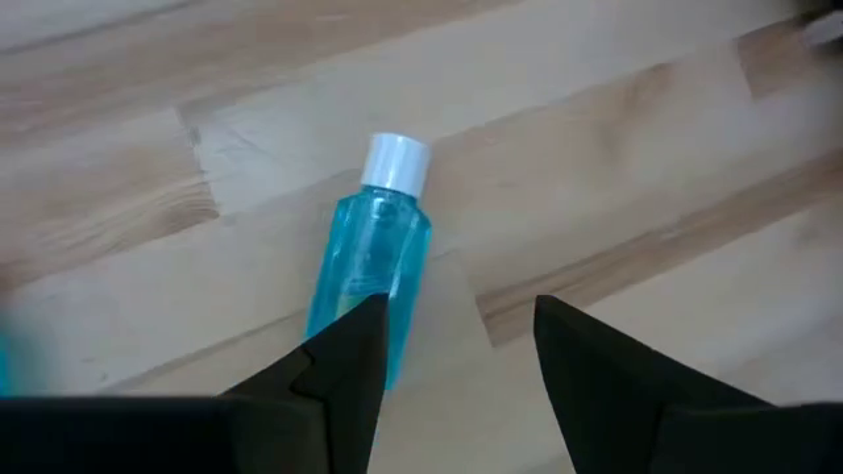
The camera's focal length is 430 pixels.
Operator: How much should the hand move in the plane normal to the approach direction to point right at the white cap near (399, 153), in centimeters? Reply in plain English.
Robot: The sideways and vertical offset from the gripper's axis to the white cap near (399, 153) is 1.8 cm left and 3.1 cm up.
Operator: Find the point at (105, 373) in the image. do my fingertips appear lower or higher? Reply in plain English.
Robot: In the image, the fingertips appear higher than the point at (105, 373).
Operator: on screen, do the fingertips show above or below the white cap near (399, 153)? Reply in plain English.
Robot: The fingertips appear below the white cap near (399, 153) in the photo.
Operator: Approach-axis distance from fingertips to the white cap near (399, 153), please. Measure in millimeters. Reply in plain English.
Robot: Measured along the approach axis, the fingertips are short of the white cap near (399, 153) by 52 mm.
